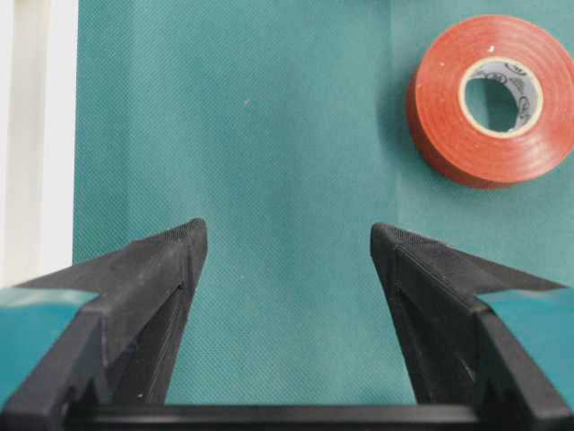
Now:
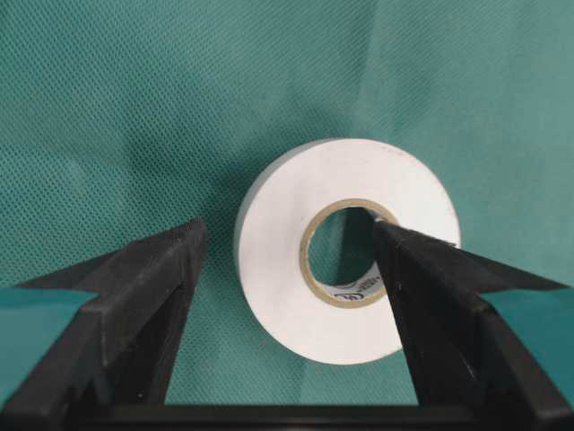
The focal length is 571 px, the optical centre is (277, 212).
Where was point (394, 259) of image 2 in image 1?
on the gripper
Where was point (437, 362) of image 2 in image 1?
on the gripper
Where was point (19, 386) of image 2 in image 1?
on the gripper
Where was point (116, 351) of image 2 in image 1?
on the gripper
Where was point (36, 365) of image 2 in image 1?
on the gripper
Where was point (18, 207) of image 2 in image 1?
out of view
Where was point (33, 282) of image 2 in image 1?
on the gripper
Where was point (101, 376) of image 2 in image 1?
on the gripper
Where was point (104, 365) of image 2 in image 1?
on the gripper
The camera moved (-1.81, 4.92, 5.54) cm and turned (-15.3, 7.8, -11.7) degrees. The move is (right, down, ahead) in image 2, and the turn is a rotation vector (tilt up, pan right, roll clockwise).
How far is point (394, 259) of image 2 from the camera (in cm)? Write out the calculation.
In image 1: it moves with the camera, so can't triangulate
Estimated depth ≈ 15.0 cm
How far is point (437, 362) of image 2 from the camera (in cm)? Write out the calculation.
In image 1: it moves with the camera, so can't triangulate
Estimated depth ≈ 12.7 cm
